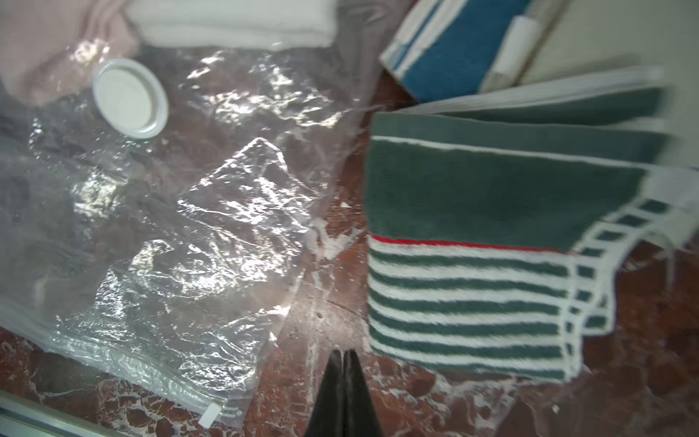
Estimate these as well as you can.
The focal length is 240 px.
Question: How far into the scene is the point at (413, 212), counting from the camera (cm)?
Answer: 17.8

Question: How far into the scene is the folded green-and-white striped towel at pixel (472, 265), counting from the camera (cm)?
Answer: 18.6

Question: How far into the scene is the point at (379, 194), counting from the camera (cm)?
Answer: 18.2

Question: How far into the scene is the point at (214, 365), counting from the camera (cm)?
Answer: 24.8

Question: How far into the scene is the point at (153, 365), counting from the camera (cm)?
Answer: 25.0

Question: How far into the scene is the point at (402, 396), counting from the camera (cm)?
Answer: 24.3

